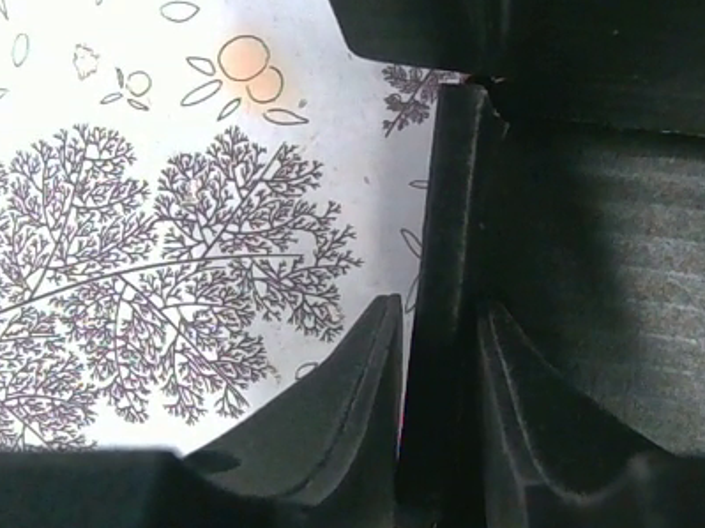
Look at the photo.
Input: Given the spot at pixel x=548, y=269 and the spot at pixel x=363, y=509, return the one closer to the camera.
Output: The spot at pixel x=363, y=509.
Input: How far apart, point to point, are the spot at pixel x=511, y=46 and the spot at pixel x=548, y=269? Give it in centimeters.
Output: 4.9 cm.
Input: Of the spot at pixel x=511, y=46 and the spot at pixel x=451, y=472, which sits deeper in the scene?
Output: The spot at pixel x=451, y=472.
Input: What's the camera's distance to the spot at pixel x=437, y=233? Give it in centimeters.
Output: 13.3 cm.
